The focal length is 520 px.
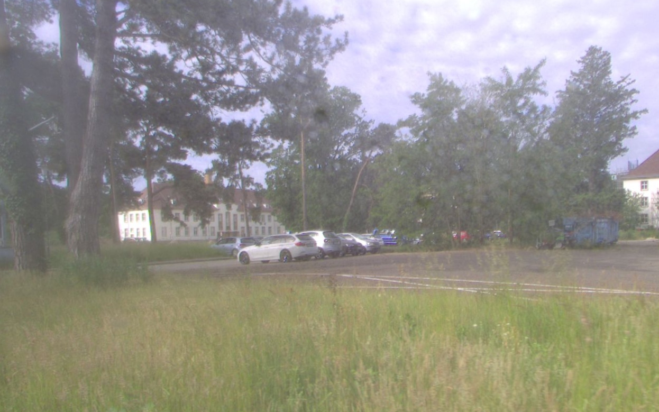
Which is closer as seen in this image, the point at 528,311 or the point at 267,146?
the point at 528,311

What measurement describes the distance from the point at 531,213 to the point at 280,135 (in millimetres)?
18099

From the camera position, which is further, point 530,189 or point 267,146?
point 530,189

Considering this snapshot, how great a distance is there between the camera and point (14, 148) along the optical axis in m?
14.4

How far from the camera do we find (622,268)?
49.3 ft

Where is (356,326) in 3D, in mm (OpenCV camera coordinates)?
(296, 1273, 5625)

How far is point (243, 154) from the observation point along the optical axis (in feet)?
63.9

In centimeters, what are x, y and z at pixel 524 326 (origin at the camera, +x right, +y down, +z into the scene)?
(191, 112, 484)

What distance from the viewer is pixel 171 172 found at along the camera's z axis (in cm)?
4211

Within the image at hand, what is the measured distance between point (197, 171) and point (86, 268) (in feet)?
117

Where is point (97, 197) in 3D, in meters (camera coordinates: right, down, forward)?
(-6.19, -0.18, 14.74)

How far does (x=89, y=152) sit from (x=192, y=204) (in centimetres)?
2708

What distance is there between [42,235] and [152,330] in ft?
38.3

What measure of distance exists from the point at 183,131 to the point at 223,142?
8.10 ft

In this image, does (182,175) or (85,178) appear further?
(182,175)

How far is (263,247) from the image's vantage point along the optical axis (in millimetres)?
27293

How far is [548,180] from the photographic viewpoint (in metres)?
28.3

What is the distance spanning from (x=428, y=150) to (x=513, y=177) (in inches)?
206

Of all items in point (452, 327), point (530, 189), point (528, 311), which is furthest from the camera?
point (530, 189)

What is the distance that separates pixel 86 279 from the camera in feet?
37.7

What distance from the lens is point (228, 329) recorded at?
5.46 metres

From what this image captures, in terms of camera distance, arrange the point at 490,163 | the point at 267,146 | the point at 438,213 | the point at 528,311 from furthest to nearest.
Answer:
the point at 438,213, the point at 490,163, the point at 267,146, the point at 528,311

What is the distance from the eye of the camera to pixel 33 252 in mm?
14378
